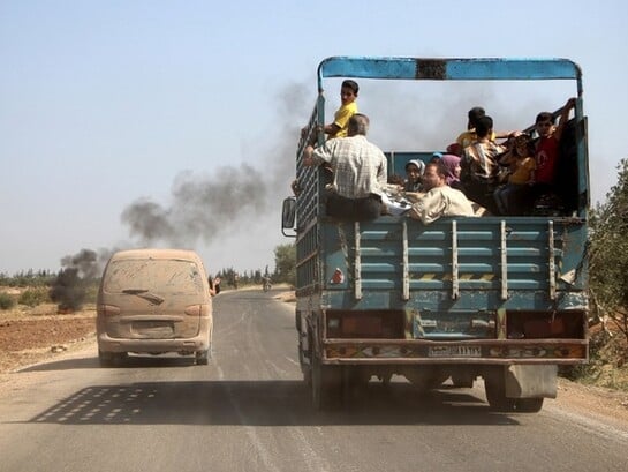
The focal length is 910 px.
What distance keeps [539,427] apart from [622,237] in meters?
14.0

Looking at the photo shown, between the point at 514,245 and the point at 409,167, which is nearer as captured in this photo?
the point at 514,245

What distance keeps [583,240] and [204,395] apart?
17.9 ft

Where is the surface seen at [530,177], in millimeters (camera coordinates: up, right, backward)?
(610, 2248, -9489)

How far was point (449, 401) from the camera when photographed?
11174 mm

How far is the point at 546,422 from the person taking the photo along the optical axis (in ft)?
30.4

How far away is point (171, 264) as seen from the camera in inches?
628

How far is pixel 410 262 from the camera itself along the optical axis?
28.4 feet

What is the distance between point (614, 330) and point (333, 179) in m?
27.6

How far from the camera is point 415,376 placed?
31.8 feet

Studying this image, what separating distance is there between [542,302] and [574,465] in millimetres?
1986

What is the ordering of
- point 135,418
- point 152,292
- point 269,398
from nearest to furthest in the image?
point 135,418 < point 269,398 < point 152,292

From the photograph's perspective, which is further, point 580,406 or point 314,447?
point 580,406

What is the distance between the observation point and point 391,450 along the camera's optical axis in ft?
25.1

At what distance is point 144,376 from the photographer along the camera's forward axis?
1458 centimetres

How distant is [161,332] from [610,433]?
28.3 feet

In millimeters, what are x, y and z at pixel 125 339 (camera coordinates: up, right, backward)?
(-1741, -3173, -15318)

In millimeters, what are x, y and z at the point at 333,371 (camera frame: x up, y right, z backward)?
(-1376, 200, -9322)

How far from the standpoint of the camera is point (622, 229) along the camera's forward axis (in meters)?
22.4

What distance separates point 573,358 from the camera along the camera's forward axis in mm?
8569

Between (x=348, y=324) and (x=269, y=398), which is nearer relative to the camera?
(x=348, y=324)

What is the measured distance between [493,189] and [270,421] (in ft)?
11.4

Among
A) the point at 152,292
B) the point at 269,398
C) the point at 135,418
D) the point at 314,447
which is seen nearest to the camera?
the point at 314,447
